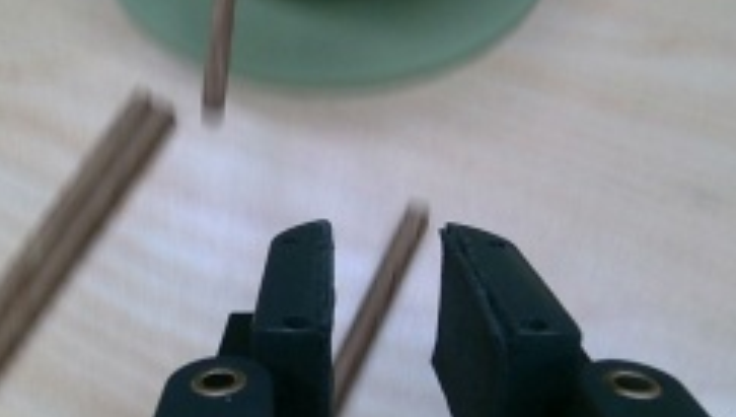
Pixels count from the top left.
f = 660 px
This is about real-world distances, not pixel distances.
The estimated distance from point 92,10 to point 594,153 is 167 mm.
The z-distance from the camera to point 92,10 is 221 mm.
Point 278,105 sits 203 mm from the camera.
